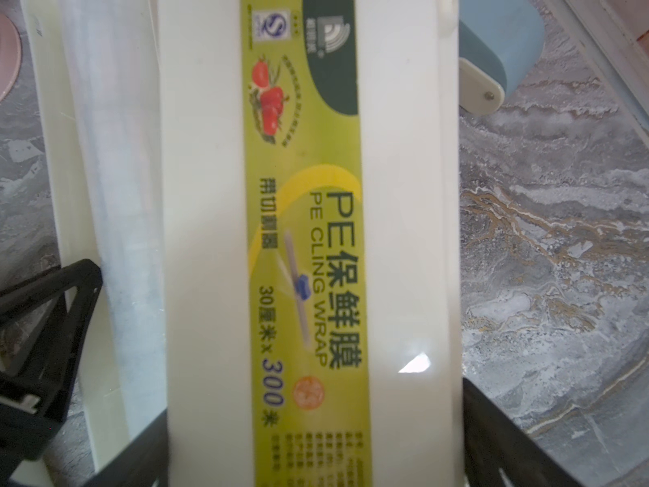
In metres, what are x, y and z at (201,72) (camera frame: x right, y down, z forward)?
(-0.032, -0.042, 0.073)

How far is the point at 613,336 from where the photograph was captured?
0.178 m

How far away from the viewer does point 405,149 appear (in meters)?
0.071

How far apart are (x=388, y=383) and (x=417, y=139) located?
6.1 cm

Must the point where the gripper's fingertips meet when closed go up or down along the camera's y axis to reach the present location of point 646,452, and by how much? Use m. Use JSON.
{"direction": "down", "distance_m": 0.078}

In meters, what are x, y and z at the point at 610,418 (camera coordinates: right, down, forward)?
(0.192, 0.109, 0.177)

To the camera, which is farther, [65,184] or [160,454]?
[65,184]

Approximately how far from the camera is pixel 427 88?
71mm

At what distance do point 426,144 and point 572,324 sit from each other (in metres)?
0.198

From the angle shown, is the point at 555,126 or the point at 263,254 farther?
the point at 555,126

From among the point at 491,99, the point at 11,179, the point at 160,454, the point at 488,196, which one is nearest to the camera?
the point at 160,454

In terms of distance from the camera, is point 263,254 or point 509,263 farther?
point 509,263

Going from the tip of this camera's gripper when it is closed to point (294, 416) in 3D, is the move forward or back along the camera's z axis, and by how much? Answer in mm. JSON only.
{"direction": "back", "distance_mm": 23}

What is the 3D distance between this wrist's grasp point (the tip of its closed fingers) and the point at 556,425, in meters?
0.189

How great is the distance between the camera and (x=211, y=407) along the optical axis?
0.243 feet

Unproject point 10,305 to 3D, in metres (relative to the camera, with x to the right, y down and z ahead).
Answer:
(-0.153, 0.028, 0.138)

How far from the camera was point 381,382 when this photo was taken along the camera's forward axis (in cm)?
7.2

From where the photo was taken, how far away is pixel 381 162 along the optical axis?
0.233 ft

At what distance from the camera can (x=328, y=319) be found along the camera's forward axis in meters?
0.072

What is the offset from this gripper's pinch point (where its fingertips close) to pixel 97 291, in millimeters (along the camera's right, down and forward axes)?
(-148, -21, 83)

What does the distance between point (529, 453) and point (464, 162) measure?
176 mm

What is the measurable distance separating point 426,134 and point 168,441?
101mm

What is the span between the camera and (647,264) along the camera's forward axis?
0.177 metres

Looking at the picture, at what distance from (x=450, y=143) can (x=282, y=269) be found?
5.5cm

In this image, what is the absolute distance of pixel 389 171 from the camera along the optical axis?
0.071m

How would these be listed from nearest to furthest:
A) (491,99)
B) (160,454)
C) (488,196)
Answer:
(160,454), (491,99), (488,196)

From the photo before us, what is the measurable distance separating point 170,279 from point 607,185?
0.264 meters
